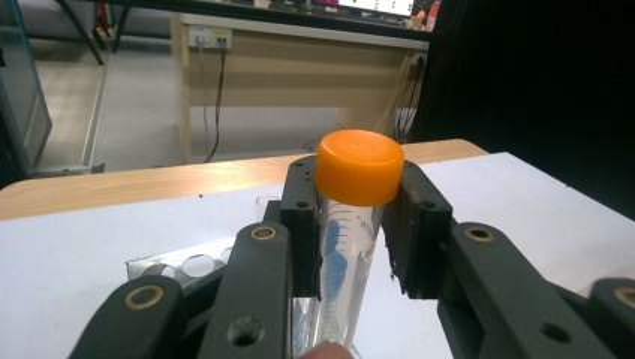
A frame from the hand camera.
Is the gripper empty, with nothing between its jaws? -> No, it has something between its jaws.
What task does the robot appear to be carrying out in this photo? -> Gripping a capped tube
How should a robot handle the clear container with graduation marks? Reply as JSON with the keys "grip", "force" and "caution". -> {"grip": "close the jaws on opposite sides, near the top", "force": "gentle but firm", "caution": "keep it upright and avoid squeezing hard enough to crack or deform it"}
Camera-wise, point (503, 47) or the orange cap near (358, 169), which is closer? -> the orange cap near (358, 169)
